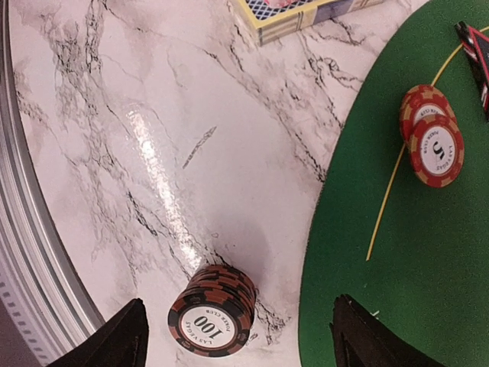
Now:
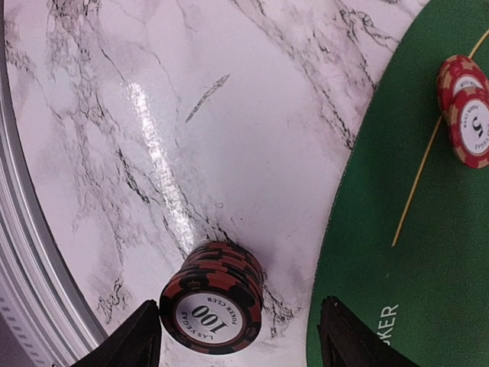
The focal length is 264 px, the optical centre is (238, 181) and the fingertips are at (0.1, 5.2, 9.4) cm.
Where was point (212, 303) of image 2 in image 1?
[210, 314]
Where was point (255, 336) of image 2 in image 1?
[245, 340]
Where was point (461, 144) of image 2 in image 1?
[422, 168]
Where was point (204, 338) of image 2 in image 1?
[204, 343]
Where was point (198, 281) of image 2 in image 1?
[198, 297]
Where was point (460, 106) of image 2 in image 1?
[419, 135]
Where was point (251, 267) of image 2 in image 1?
[243, 285]
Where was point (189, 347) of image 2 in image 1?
[193, 351]
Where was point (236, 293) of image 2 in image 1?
[228, 305]
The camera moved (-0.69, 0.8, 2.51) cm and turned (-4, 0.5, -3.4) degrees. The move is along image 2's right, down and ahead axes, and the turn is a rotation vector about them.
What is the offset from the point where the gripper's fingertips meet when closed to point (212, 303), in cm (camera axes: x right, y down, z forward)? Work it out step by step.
Same point in image 1: (210, 314)
Lens distortion: too large to triangulate
Depth ~ 8.7 cm
Right of the camera ~ -0.9 cm
Down from the camera ~ 4.3 cm
From the fingertips = (right, down, depth) - fingertips = (-0.9, 4.3, 8.7) - (0.1, 5.2, 9.4) = (-1.0, -0.9, -0.7) cm
Between the fingers? maybe
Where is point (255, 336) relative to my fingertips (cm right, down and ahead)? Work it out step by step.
Same point in image 1: (245, 340)
Lens distortion: too large to triangulate
Depth ~ 8.8 cm
Right of the camera ~ 0.7 cm
Down from the camera ~ 5.8 cm
From the fingertips = (right, down, depth) - fingertips = (0.7, 5.8, 8.8) - (0.1, 5.2, 9.4) = (0.6, 0.6, -0.6) cm
Between the fingers? yes
